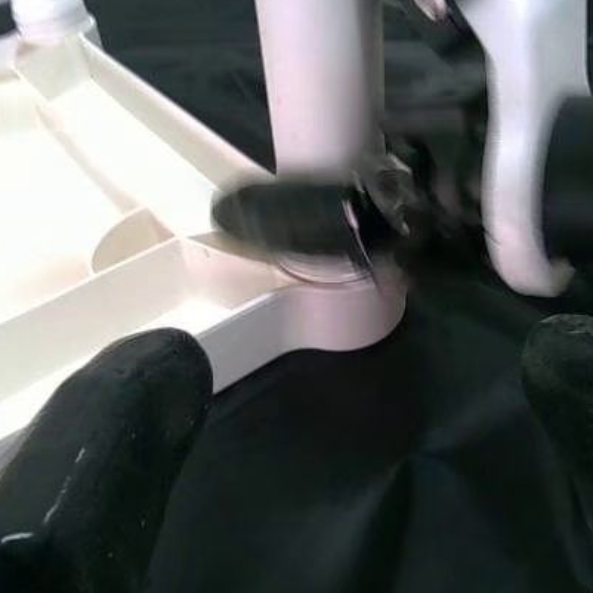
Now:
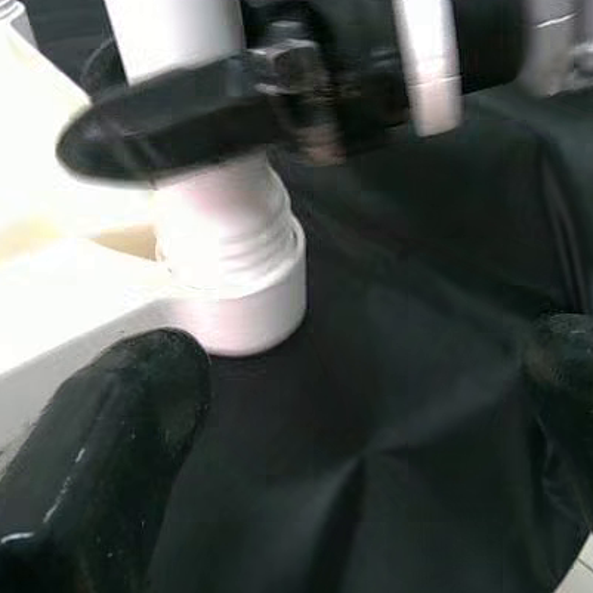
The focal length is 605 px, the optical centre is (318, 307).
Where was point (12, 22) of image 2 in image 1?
[86, 35]
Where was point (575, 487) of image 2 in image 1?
on the gripper
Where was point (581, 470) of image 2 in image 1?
on the gripper
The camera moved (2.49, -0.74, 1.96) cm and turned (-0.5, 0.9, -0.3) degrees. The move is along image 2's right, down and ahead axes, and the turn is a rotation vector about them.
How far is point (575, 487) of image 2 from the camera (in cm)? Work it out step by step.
In image 1: it moves with the camera, so can't triangulate
Depth ≈ 8.5 cm
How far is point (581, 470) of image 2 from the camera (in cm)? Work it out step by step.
In image 1: it moves with the camera, so can't triangulate
Depth ≈ 8.2 cm
